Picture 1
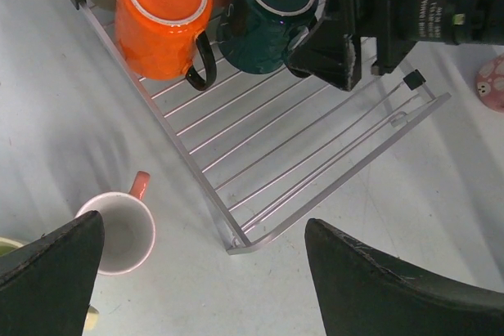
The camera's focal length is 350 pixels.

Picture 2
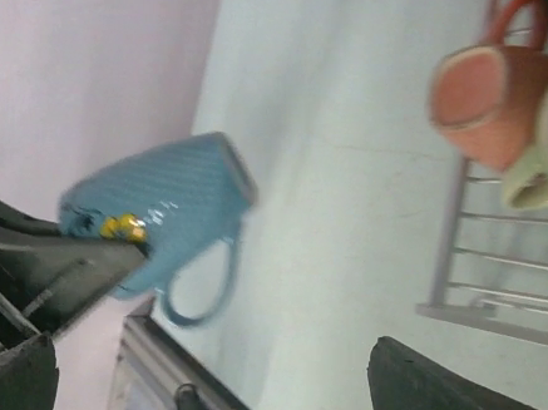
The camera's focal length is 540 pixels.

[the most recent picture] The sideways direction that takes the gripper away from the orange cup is left.
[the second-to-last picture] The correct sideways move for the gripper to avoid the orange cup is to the right.
